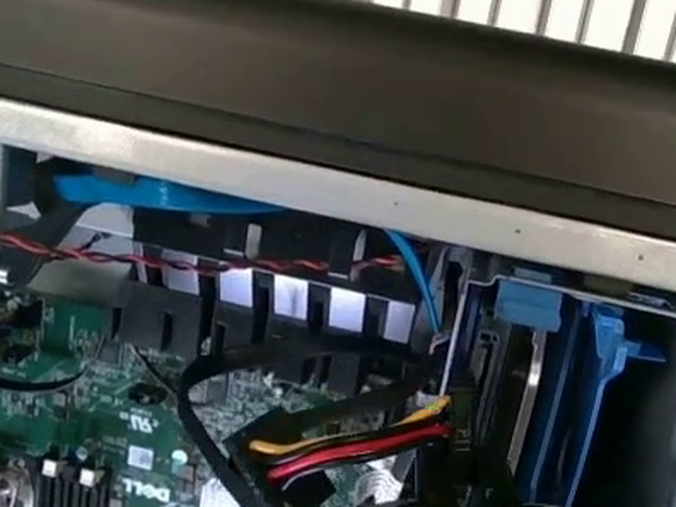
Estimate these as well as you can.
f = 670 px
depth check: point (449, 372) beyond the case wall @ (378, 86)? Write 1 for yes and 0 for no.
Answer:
1
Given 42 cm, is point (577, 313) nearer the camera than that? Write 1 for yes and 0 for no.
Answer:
1
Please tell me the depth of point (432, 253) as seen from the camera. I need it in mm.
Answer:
221 mm.
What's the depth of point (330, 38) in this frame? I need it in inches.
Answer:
6.0 in.
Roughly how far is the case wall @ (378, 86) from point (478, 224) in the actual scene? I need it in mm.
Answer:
38 mm.
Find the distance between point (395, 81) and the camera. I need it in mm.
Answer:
150 mm.
